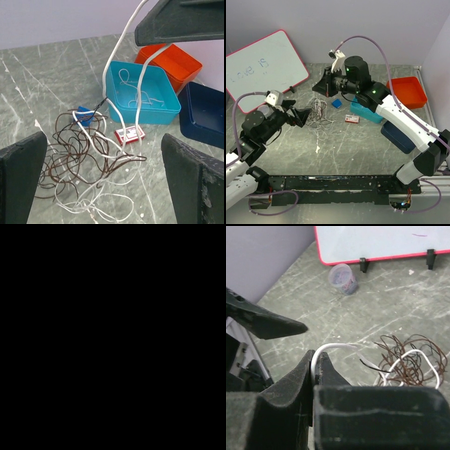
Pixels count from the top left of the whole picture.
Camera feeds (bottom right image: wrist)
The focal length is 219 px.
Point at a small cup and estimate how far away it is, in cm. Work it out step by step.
Pixel: (343, 279)
Opposite edges: (335, 265), (349, 294)
Span in the image = √((349 - 335)² + (294 - 265)²) = 32 px
Actual span ≈ 7.9 cm
Depth = focal length · actual span / span in the image = 219 · 7.9 / 32 = 54.1 cm
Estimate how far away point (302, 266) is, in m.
0.673
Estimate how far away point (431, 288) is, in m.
0.459
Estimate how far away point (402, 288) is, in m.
0.491
